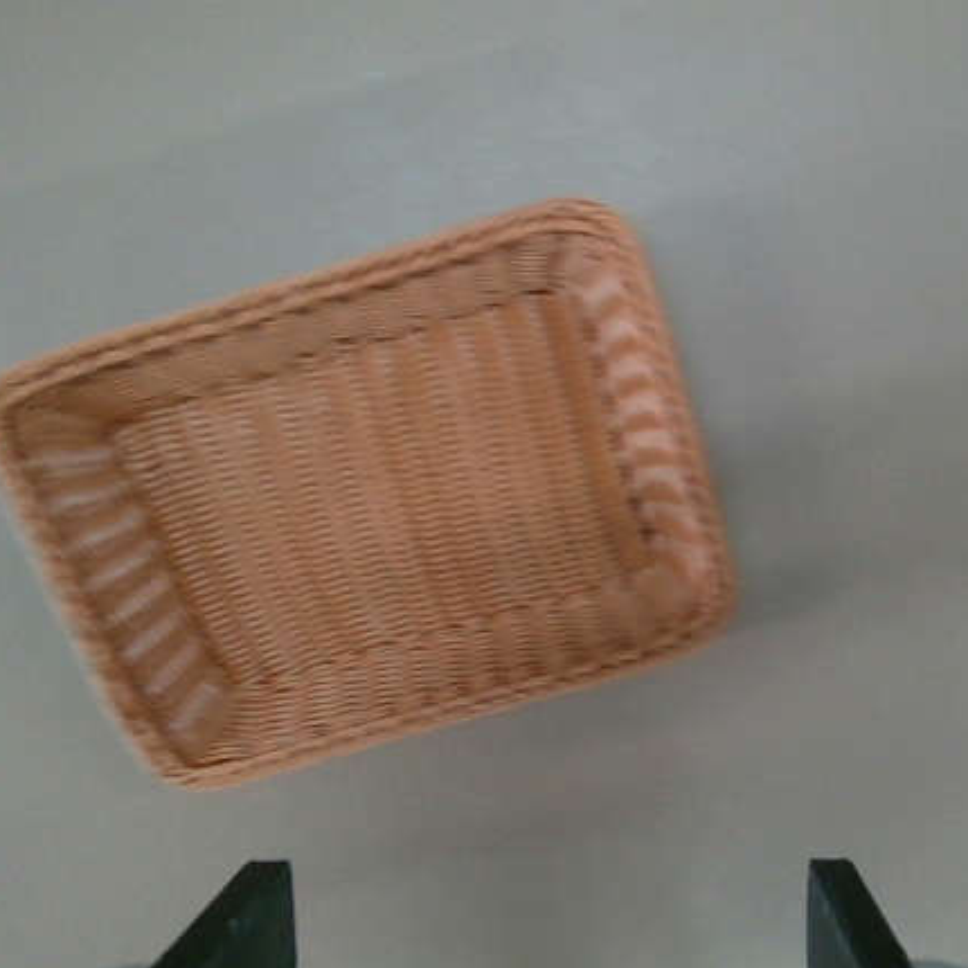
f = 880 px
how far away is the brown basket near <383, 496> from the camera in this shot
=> From where the picture was taken, the brown basket near <383, 496> is about 50.0 centimeters away.
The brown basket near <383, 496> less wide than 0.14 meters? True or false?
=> false
